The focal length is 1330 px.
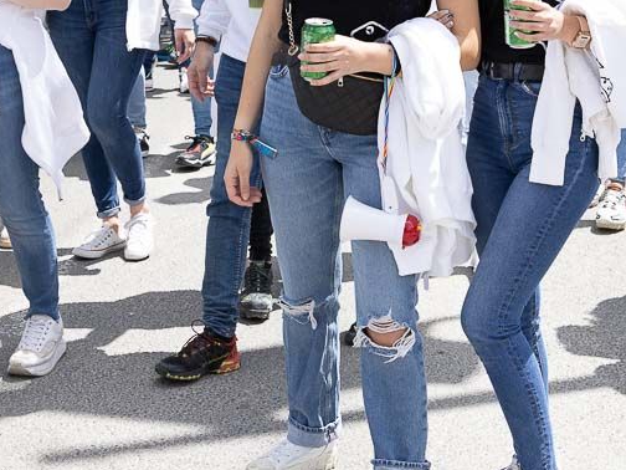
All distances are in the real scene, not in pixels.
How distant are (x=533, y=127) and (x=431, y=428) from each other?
1.34 m

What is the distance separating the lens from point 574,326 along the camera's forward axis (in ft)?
17.3

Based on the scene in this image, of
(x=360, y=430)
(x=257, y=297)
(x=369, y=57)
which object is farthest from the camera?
(x=257, y=297)

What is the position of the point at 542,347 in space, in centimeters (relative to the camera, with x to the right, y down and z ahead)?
(63, 31, 368)

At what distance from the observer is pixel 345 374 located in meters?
4.89

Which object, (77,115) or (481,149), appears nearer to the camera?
(481,149)

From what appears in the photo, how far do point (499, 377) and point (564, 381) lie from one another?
51.3 inches

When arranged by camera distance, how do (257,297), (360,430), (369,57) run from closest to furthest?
(369,57) < (360,430) < (257,297)

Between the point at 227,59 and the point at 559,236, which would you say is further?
the point at 227,59

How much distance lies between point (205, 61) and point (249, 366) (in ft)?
3.70

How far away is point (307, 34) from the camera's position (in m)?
3.13

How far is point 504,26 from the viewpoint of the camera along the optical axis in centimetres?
336

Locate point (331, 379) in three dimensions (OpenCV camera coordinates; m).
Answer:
(0.05, 0.42, 3.95)

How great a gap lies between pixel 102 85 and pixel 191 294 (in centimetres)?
99

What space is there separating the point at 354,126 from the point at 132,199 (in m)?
3.11

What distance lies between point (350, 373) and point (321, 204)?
1.39m

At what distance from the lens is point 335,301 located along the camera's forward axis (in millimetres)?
3856

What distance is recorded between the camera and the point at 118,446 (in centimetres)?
428

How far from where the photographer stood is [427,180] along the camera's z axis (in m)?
3.28

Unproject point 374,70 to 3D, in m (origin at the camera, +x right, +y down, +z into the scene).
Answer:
(0.15, -0.40, 3.24)

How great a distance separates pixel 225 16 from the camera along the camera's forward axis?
187 inches

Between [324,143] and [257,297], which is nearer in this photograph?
[324,143]

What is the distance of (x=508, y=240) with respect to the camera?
340 centimetres
